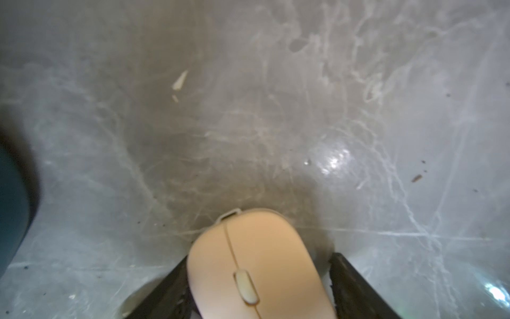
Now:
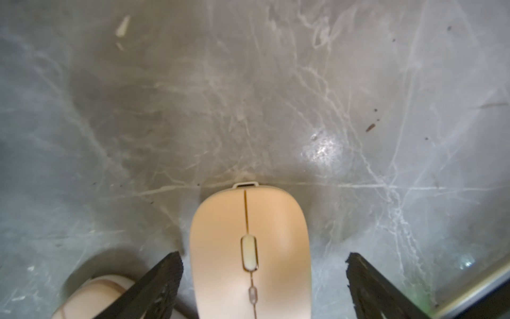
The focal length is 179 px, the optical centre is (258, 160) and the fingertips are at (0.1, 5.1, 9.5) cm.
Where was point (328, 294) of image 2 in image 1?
out of view
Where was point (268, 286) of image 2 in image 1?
out of view
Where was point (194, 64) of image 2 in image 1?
[244, 115]
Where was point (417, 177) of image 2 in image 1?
[463, 228]
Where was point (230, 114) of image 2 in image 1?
[275, 162]
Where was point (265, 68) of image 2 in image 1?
[314, 120]
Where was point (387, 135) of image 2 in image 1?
[433, 186]
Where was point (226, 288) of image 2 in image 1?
out of view
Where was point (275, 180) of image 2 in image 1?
[314, 225]
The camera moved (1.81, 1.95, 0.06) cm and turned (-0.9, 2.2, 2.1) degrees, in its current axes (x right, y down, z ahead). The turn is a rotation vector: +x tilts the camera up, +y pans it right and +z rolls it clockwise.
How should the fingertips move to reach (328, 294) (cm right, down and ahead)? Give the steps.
In image 1: out of view, so can't triangulate
Depth: about 12.0 cm
Right of the camera: about 4.6 cm
Down from the camera: about 8.4 cm
From the fingertips = (right, down, depth) - fingertips = (4.6, 8.4, 12.0) - (0.1, 5.1, 9.5) = (4.5, 3.3, 2.5) cm
Between the fingers? no
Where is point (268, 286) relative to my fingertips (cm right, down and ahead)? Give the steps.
In image 1: out of view, so can't triangulate
Depth: about 8.3 cm
Right of the camera: about 0.4 cm
Down from the camera: about 5.5 cm
From the fingertips = (right, down, depth) - fingertips = (0.4, 5.5, 8.3) - (0.1, 5.1, 9.5) = (0.3, 0.4, -1.2) cm
Between the fingers? yes
